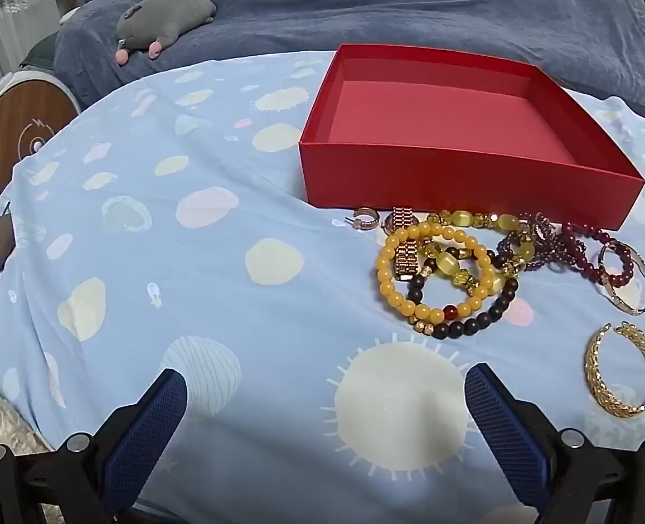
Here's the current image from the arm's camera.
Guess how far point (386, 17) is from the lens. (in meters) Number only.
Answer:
0.837
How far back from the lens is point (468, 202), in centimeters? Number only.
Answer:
20.0
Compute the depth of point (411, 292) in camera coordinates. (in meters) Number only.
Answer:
0.172
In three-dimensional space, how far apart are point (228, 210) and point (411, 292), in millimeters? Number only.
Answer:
133
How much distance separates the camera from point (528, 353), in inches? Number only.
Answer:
5.7
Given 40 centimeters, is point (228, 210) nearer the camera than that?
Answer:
Yes.
